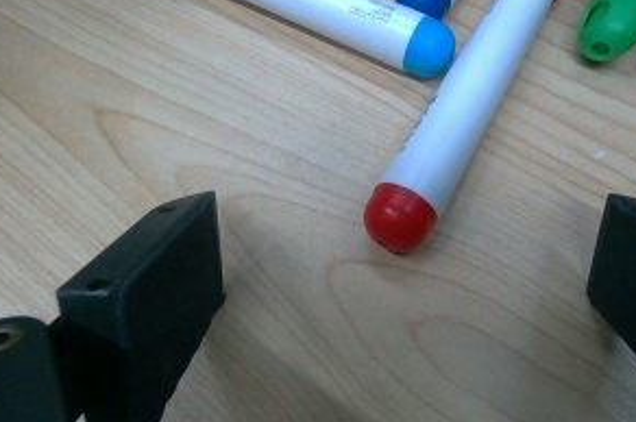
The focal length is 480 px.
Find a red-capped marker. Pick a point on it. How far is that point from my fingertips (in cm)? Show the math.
Where the fingertips would meet: pixel (396, 227), depth: about 11.2 cm
Red-capped marker: pixel (412, 194), depth: about 9.8 cm
Ahead = object depth - fingertip depth = 9.8 - 11.2 = -1.4 cm
Right of the fingertips: about 0.2 cm
Down from the fingertips: about -0.8 cm
Total distance = sqrt(ahead^2 + right^2 + down^2) = sqrt((-1.4)^2 + 0.2^2 + (-0.8)^2) = 1.6 cm
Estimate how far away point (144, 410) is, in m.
0.063
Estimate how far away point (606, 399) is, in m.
0.092
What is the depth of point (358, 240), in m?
0.108
